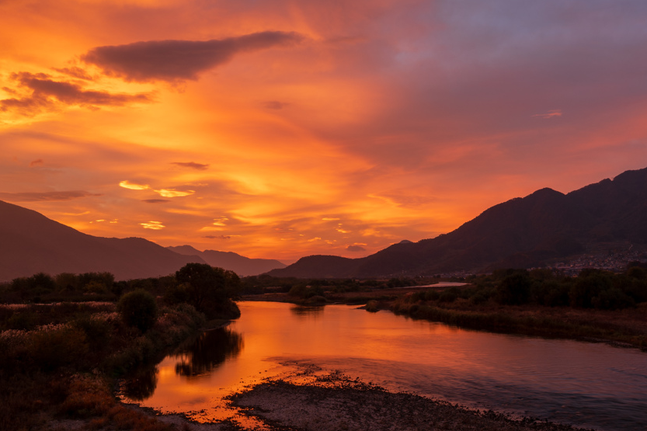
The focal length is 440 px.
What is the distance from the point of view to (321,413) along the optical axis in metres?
26.3

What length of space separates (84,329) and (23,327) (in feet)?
18.0

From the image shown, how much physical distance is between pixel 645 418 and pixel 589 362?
1620cm

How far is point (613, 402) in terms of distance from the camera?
27077 millimetres

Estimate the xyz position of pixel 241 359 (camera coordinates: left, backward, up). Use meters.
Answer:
(8.55, -46.84, -15.31)

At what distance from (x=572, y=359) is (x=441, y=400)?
20.0 meters

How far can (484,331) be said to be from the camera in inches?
2506

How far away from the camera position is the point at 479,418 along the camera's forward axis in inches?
954

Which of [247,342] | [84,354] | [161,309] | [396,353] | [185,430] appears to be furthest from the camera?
[161,309]

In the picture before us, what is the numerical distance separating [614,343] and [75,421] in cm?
5251

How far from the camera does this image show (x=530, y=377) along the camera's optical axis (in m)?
34.4

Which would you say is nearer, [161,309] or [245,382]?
[245,382]

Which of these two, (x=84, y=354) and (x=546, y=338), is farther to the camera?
(x=546, y=338)

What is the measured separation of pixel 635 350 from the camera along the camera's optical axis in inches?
1718

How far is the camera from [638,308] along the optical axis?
6924 centimetres

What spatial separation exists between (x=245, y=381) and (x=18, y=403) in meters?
15.7

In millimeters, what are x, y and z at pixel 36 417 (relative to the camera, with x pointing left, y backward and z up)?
(14673, -23293, -10388)

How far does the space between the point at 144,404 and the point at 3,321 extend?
27061mm

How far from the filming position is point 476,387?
31924 mm

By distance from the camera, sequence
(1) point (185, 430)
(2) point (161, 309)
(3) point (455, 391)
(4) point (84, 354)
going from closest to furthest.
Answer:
1. (1) point (185, 430)
2. (3) point (455, 391)
3. (4) point (84, 354)
4. (2) point (161, 309)

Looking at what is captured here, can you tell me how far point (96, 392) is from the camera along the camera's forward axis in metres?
29.0

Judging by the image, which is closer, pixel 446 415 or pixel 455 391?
pixel 446 415

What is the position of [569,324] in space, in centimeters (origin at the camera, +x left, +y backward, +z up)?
(-3504, -5988, -1554)
